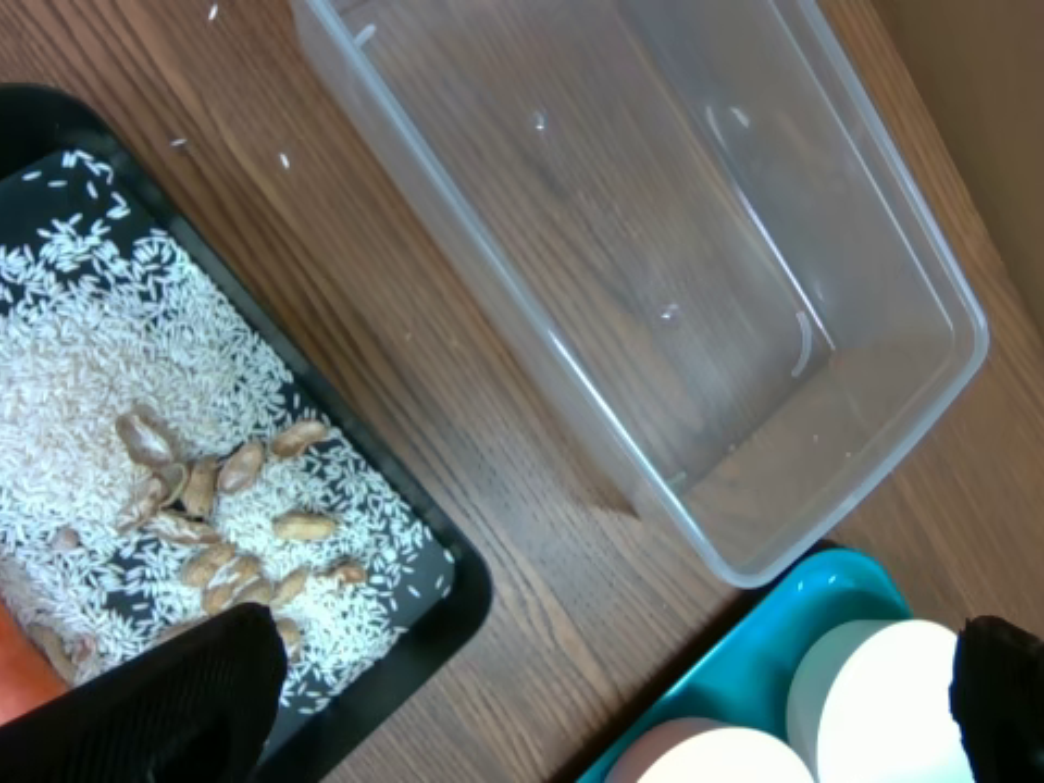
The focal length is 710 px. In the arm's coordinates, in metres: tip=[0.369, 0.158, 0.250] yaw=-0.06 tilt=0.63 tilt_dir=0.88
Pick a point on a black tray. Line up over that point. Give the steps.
Black tray: pixel (16, 122)
Where the gripper would land: (400, 484)
Error right in the picture ≈ -0.143 m
Error up in the picture ≈ 0.138 m
Picture right, in the arm's axes = (cos(yaw), sin(yaw)) = (cos(-0.06), sin(-0.06)) = (0.998, -0.060)
Picture up, in the arm's axes = (-sin(yaw), cos(yaw)) = (0.060, 0.998)
Move = error right · picture right + error up · picture up = -0.143 · (0.998, -0.060) + 0.138 · (0.060, 0.998) = (-0.134, 0.146) m
Target = tip + move = (0.369, 0.158) + (-0.134, 0.146) = (0.235, 0.304) m
Distance to move = √((-0.134)² + 0.146²) = 0.198 m
Lined up to begin with (within 0.02 m)? 0.198 ≥ 0.02, so no
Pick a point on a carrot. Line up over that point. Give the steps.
Carrot: pixel (1, 677)
Where the gripper would land: (400, 484)
Error right in the picture ≈ -0.138 m
Error up in the picture ≈ -0.064 m
Picture right, in the arm's axes = (cos(yaw), sin(yaw)) = (cos(-0.06), sin(-0.06)) = (0.998, -0.060)
Picture up, in the arm's axes = (-sin(yaw), cos(yaw)) = (0.060, 0.998)
Move = error right · picture right + error up · picture up = -0.138 · (0.998, -0.060) + (-0.064) · (0.060, 0.998) = (-0.142, -0.056) m
Target = tip + move = (0.369, 0.158) + (-0.142, -0.056) = (0.227, 0.102) m
Distance to move = √((-0.142)² + (-0.056)²) = 0.153 m
Lined up to begin with (within 0.02 m)? 0.153 ≥ 0.02, so no
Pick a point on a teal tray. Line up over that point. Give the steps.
Teal tray: pixel (831, 590)
Where the gripper would land: (400, 484)
Error right in the picture ≈ 0.248 m
Error up in the picture ≈ -0.068 m
Picture right, in the arm's axes = (cos(yaw), sin(yaw)) = (cos(-0.06), sin(-0.06)) = (0.998, -0.060)
Picture up, in the arm's axes = (-sin(yaw), cos(yaw)) = (0.060, 0.998)
Move = error right · picture right + error up · picture up = 0.248 · (0.998, -0.060) + (-0.068) · (0.060, 0.998) = (0.243, -0.083) m
Target = tip + move = (0.369, 0.158) + (0.243, -0.083) = (0.612, 0.075) m
Distance to move = √(0.243² + (-0.083)²) = 0.257 m
Lined up to begin with (within 0.02 m)? 0.257 ≥ 0.02, so no
